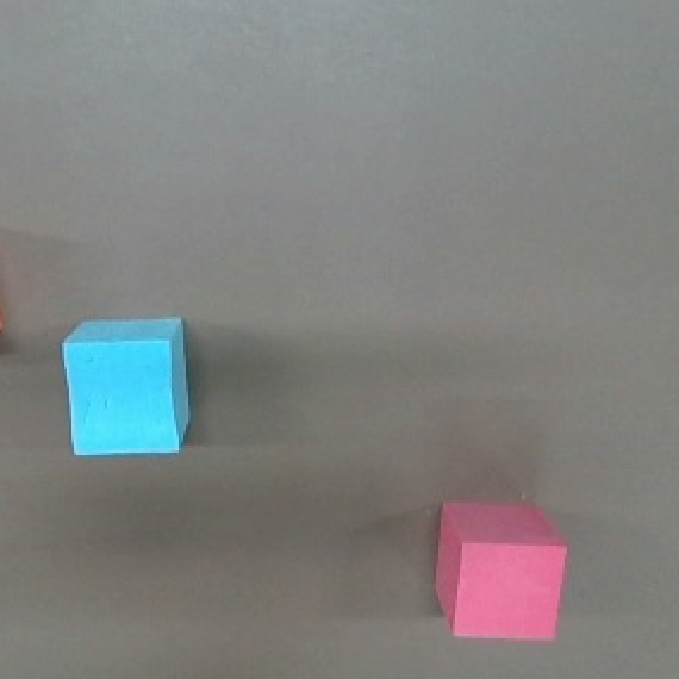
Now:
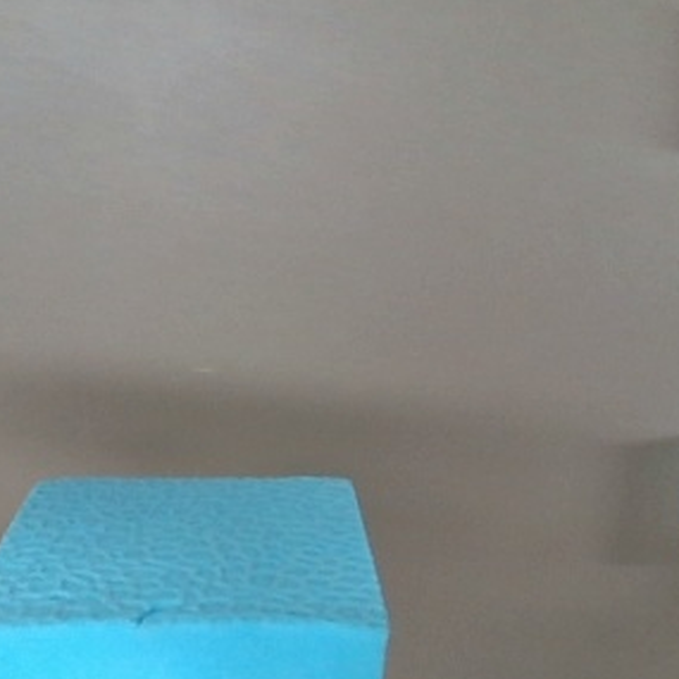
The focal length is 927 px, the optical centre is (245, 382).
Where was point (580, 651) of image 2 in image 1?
out of view
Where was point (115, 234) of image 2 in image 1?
out of view
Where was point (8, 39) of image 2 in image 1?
[621, 4]
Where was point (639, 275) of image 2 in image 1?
out of view
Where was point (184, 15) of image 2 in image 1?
out of view
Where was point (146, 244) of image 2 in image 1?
out of view
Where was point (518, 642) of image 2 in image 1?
out of view
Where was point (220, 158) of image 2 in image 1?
out of view
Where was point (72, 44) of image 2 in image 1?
out of view
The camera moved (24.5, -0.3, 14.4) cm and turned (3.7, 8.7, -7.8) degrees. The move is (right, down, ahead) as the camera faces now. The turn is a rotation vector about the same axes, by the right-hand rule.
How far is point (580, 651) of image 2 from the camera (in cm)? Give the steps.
In image 1: out of view, so can't triangulate
Depth by eye ≈ 47.2 cm
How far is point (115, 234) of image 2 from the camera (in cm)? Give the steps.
In image 1: out of view, so can't triangulate
Depth by eye ≈ 40.4 cm
